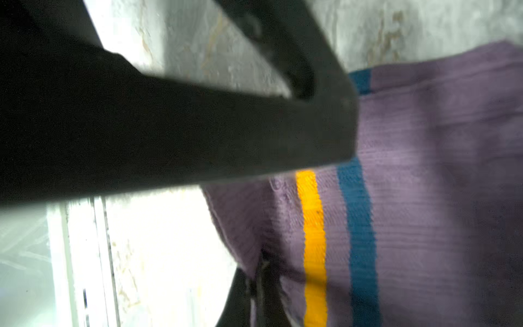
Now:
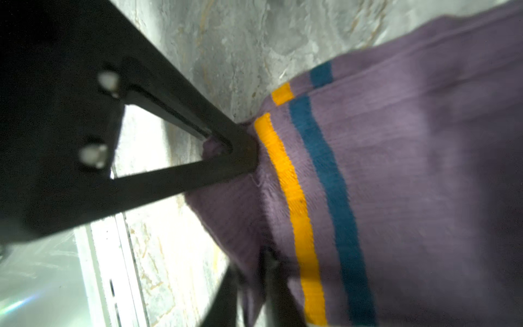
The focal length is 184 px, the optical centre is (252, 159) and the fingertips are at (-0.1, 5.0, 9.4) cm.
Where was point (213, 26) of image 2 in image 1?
[220, 51]
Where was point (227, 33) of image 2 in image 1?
[234, 61]
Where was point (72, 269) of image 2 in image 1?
[42, 274]
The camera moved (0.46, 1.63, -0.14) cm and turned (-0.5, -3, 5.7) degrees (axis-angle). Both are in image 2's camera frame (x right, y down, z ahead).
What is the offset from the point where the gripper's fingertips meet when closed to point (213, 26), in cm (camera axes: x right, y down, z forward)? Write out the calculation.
Same point in image 1: (220, 51)
Lens distortion: small
Without the rotation = (220, 51) rotated by (0.5, 3, -5.7) degrees = (219, 53)
Shift in y = 53 - 26 = 27 px
Pixels from centre = 53 - 159 = -106 px
Depth = (focal length · move down - pixels from centre · move ahead) / shift = (184 · 1.63 - (-106) · (-0.14)) / 27 = (299.92 - 14.84) / 27 = 285.08 / 27 = 10.6 cm
Right of the camera ≈ -2.3 cm
Down from the camera ≈ -7.2 cm
Offset = (right, down, depth) - fingertips = (-2.3, -7.2, 10.6) - (-0.1, 5.0, 9.4) = (-2.2, -12.2, 1.2) cm
Between the fingers? no
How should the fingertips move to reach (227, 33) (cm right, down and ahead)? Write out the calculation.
Same point in image 1: (234, 61)
Lens distortion: small
Without the rotation = (234, 61) rotated by (0.5, 3, -5.7) degrees = (234, 61)
Shift in y = 61 - 33 = 28 px
Pixels from centre = 61 - 159 = -98 px
Depth = (focal length · move down - pixels from centre · move ahead) / shift = (184 · 1.63 - (-98) · (-0.14)) / 28 = (299.92 - 13.72) / 28 = 286.2 / 28 = 10.2 cm
Right of the camera ≈ -1.4 cm
Down from the camera ≈ -6.6 cm
Offset = (right, down, depth) - fingertips = (-1.4, -6.6, 10.2) - (-0.1, 5.0, 9.4) = (-1.3, -11.6, 0.8) cm
Between the fingers? no
